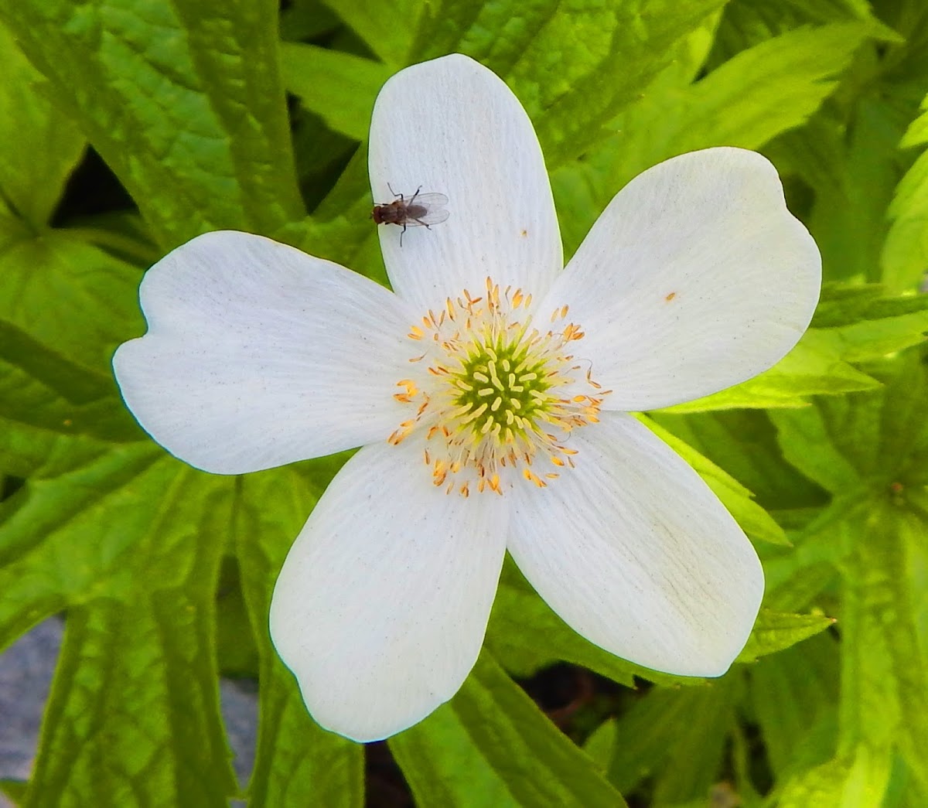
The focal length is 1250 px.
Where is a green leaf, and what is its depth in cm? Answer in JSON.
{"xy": [708, 112], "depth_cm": 9.5}
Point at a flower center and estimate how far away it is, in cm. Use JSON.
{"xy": [496, 391], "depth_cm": 8.1}
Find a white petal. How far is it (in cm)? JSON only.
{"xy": [388, 594], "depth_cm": 7.6}
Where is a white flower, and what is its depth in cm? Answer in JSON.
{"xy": [481, 400], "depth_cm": 8.1}
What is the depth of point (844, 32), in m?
0.096
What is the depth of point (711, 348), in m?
0.075
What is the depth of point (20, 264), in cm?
9.8
